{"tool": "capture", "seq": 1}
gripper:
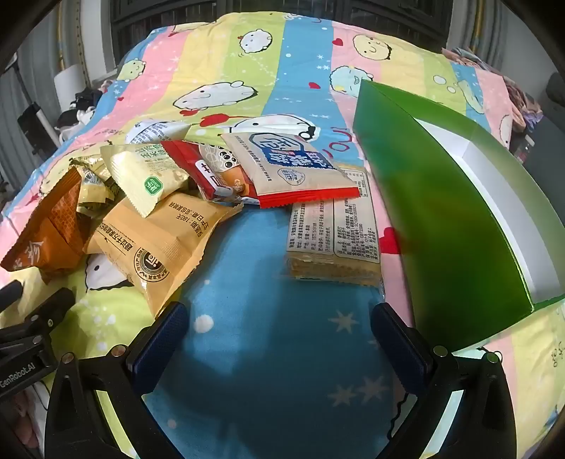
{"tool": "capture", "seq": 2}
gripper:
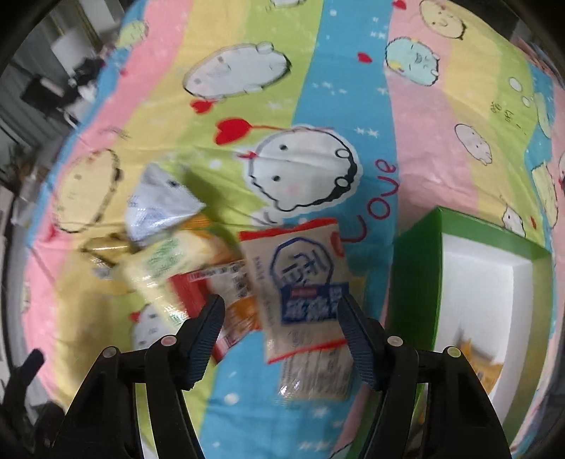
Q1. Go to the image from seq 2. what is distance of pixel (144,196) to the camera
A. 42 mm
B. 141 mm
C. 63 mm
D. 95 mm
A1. B

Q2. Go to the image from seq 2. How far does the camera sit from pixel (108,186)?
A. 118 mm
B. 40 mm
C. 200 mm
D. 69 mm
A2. C

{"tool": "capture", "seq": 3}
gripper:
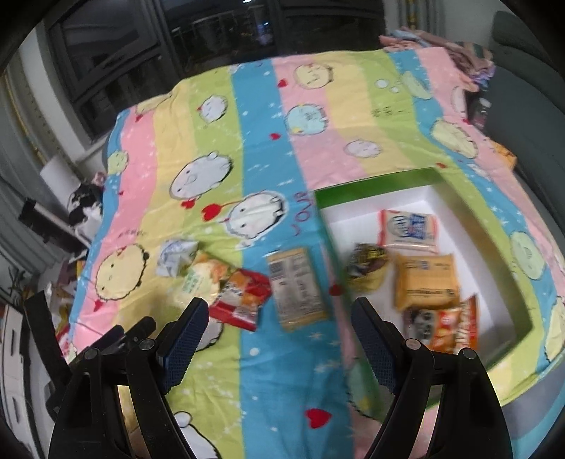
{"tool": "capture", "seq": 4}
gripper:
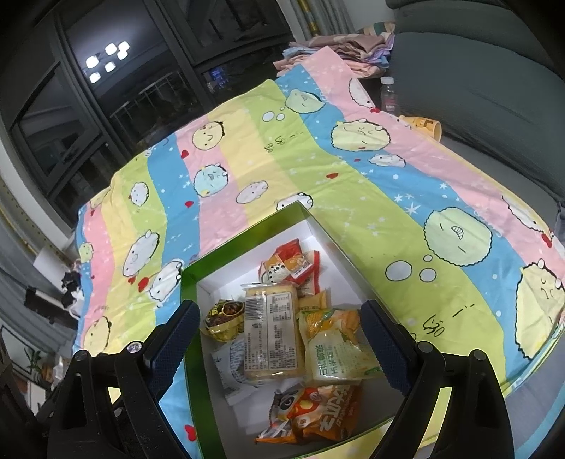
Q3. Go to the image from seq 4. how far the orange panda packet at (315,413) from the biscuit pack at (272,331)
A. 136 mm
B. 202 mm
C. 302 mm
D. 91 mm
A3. D

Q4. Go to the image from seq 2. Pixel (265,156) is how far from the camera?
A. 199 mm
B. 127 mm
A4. A

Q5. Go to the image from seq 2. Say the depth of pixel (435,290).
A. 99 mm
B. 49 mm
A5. A

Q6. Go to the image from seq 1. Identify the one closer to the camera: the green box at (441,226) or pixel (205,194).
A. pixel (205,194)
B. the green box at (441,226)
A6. B

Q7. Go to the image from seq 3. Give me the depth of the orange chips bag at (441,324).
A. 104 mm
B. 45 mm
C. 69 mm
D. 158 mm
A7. D

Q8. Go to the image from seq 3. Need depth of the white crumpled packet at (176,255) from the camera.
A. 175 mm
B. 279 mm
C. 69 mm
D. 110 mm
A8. B

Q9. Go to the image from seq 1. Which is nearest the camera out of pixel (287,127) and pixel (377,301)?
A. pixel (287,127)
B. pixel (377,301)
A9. B

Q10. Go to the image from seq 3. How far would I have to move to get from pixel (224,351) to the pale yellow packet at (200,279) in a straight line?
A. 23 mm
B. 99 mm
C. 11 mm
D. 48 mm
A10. B

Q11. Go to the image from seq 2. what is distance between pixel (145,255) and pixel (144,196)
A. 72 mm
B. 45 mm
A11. B

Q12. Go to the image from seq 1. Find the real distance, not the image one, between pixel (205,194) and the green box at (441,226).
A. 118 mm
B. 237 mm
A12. A

